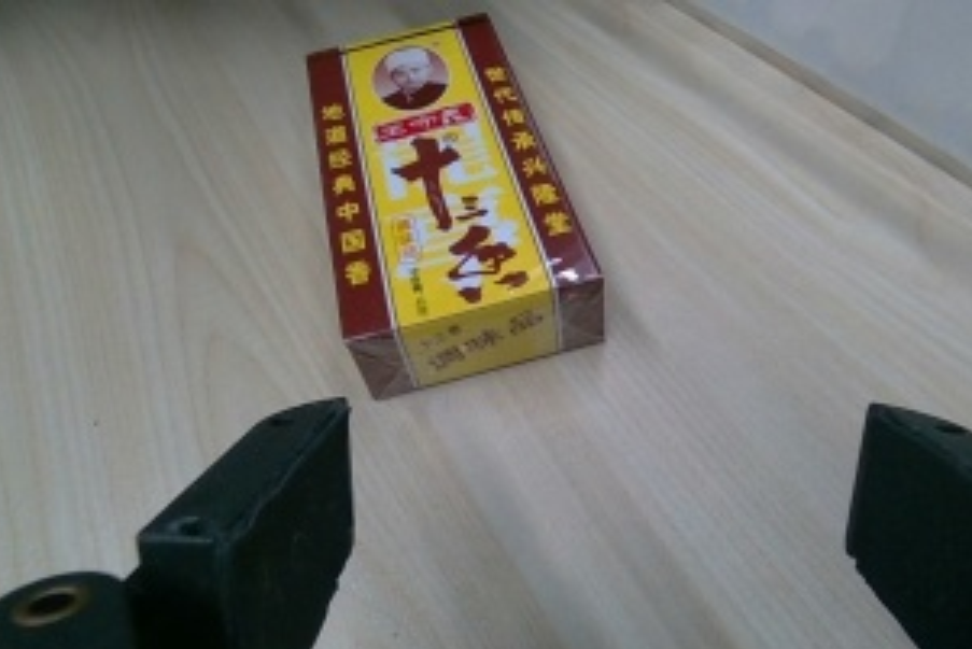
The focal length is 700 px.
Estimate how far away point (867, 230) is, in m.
0.19
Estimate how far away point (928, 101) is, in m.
0.19
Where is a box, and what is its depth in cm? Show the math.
Pixel: (469, 282)
Opposite edges: (326, 231), (554, 171)
Size in the image = sqrt((554 - 326)^2 + (231 - 171)^2) = 236 px
Physical size ≈ 5.8 cm
Depth = focal length * physical size / size in the image = 700 * 5.8 / 236 = 17.2 cm
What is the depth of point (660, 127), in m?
0.22
